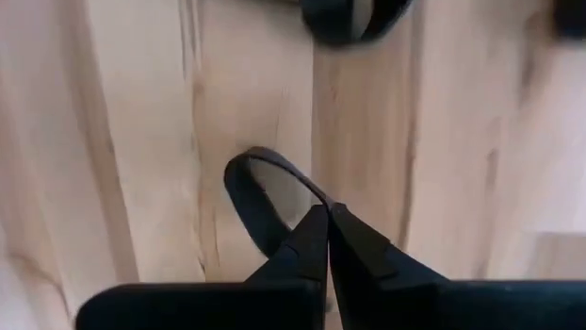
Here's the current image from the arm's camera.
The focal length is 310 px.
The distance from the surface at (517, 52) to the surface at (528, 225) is 0.07 meters.
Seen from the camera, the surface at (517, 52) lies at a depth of 0.11 meters.
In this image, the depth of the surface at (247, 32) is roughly 0.12 meters.
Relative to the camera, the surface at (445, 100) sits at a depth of 0.12 meters.
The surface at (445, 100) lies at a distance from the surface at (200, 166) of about 0.11 meters.
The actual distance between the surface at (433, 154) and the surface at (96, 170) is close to 0.15 meters.
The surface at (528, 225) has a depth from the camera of 0.13 meters.
